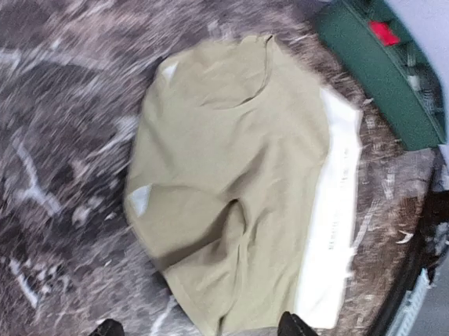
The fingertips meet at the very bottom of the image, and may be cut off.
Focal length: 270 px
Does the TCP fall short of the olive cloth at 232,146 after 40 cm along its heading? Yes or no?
No
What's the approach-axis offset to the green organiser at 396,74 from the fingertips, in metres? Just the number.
0.271
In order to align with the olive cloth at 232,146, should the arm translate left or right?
right
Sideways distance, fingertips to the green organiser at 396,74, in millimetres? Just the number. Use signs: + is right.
+286
